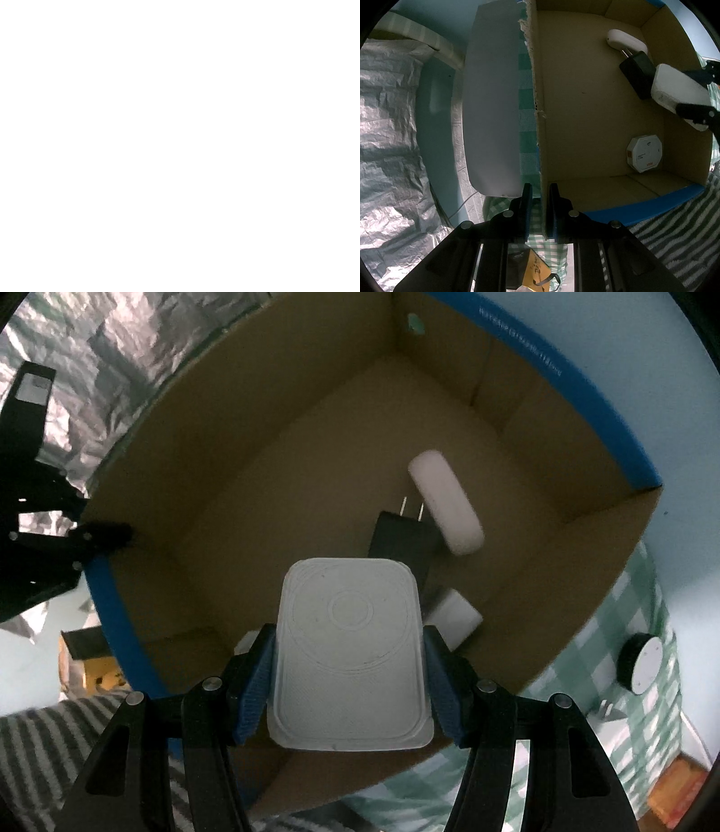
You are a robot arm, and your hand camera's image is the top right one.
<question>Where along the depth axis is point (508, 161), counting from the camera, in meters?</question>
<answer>0.187 meters or so.</answer>
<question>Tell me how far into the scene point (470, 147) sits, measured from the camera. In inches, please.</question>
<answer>Roughly 7.4 inches from the viewpoint.</answer>
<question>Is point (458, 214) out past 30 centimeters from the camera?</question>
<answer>Yes.</answer>
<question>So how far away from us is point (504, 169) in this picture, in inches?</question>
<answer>Close to 7.5 inches.</answer>
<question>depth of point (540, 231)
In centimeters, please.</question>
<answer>Point (540, 231) sits about 59.8 centimeters away.</answer>
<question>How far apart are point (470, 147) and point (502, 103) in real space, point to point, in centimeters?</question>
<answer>About 8.0 centimeters apart.</answer>
